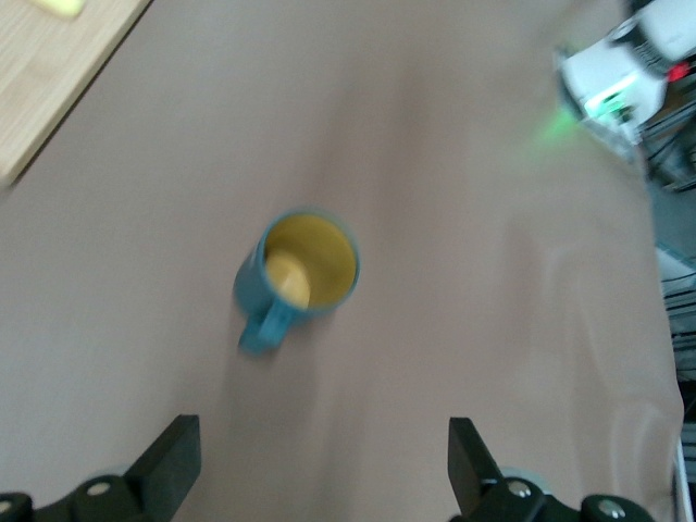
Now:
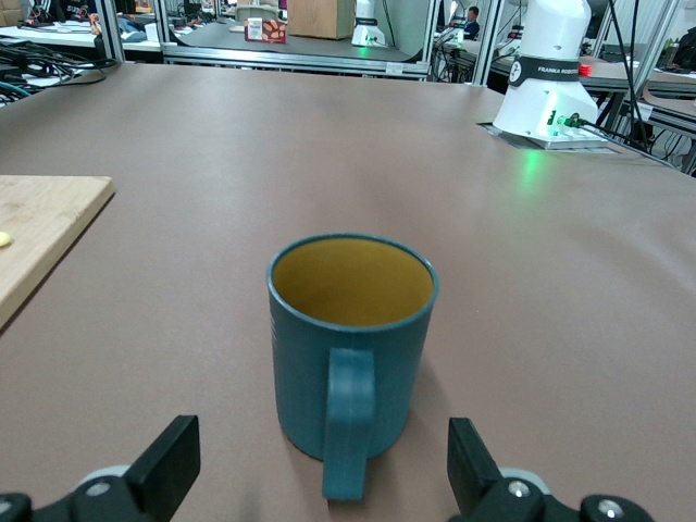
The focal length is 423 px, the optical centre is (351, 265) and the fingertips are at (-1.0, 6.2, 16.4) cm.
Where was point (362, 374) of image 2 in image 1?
[281, 325]
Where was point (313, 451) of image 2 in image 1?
[245, 313]
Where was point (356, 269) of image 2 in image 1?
[321, 236]
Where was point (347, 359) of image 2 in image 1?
[278, 313]
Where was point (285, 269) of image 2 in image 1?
[279, 223]
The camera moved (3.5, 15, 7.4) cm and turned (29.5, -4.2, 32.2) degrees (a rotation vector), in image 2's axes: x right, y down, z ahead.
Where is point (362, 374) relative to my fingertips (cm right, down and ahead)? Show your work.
Same point in image 1: (281, 325)
Lens distortion: small
Without the rotation = (281, 325) rotated by (-29.5, 4.2, -32.2) degrees = (422, 605)
Shift in y = 605 - 374 = 231 px
Pixels from centre = 605 - 265 = 340 px
Depth = (focal length * move down - pixels from centre * move ahead) / shift = (423 * 15 - 340 * 7.4) / 231 = (6345 - 2516) / 231 = 3829 / 231 = 16.6 cm
Right of the camera = (x - centre x) * depth / focal length = (362 - 351) * 16.6 / 423 = 0.4 cm
Down from the camera = (y - centre y) * depth / focal length = (374 - 265) * 16.6 / 423 = 4.3 cm
From the fingertips = (right, down, depth) - fingertips = (0.4, 4.3, 16.6) - (-1.0, 6.2, 16.4) = (1.4, -1.9, 0.2) cm
If I closed now, would that point be between the fingertips? no
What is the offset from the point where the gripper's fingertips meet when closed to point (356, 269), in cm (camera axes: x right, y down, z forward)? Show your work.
Same point in image 1: (321, 236)
Lens distortion: small
Without the rotation = (321, 236) rotated by (-29.5, 4.2, -32.2) degrees = (403, 469)
Shift in y = 469 - 269 = 200 px
Pixels from centre = 469 - 265 = 204 px
Depth = (focal length * move down - pixels from centre * move ahead) / shift = (423 * 15 - 204 * 7.4) / 200 = (6345 - 1509.6) / 200 = 4835.4 / 200 = 24.2 cm
Right of the camera = (x - centre x) * depth / focal length = (356 - 351) * 24.2 / 423 = 0.3 cm
Down from the camera = (y - centre y) * depth / focal length = (269 - 265) * 24.2 / 423 = 0.2 cm
From the fingertips = (right, down, depth) - fingertips = (0.3, 0.2, 24.2) - (-1.0, 6.2, 16.4) = (1.3, -6.0, 7.8) cm
If I closed now, would that point be between the fingertips? no
